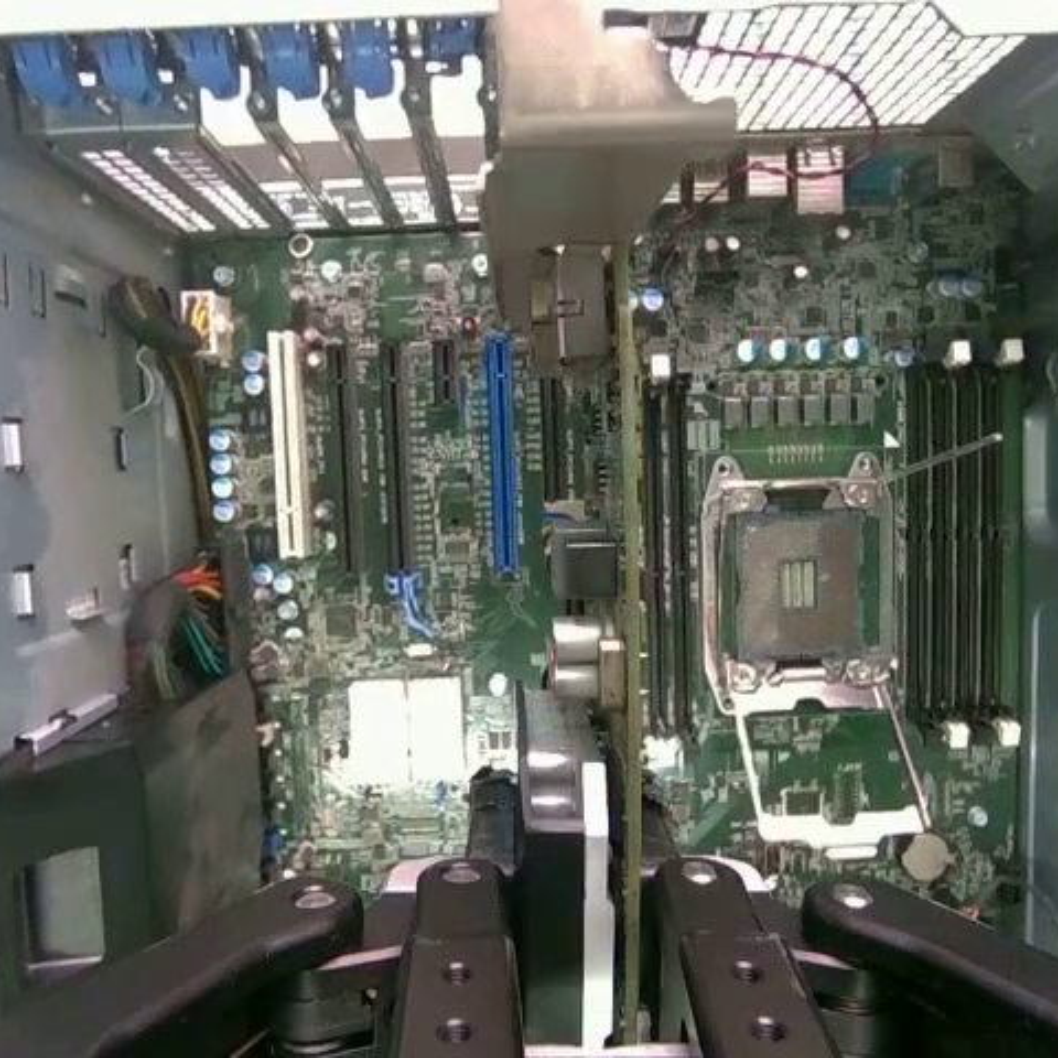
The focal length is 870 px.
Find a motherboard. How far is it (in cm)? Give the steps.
Position in the image: (827, 353)
Opposite edges: (223, 530), (1017, 530)
Size in the image = 1017 - 223 = 794 px
Physical size ≈ 31.4 cm
Distance = focal length × physical size / size in the image = 870 × 31.4 / 794 = 34.4 cm
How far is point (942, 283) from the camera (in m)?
0.330
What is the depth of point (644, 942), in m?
0.110
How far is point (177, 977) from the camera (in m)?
0.083
